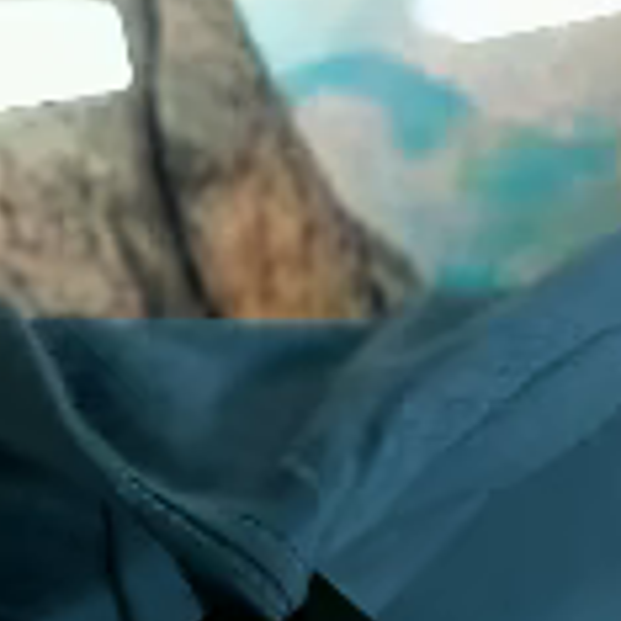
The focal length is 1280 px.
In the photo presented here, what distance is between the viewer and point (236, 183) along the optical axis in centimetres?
32.6

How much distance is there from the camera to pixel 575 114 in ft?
1.34

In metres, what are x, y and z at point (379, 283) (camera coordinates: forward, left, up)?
(0.359, -0.019, 0.007)

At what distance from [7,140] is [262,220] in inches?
2.90

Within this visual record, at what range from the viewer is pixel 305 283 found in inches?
13.45

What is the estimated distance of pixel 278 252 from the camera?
336 mm

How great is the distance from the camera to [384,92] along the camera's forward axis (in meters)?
0.36

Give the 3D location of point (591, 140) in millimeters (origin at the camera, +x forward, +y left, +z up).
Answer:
(415, -89, 54)

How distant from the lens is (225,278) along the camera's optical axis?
0.32 meters

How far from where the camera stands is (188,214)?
31.7cm

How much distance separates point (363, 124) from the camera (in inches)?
13.90

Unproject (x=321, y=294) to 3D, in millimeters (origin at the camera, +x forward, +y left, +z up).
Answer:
(345, -3, 4)

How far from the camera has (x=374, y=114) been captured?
0.36 m
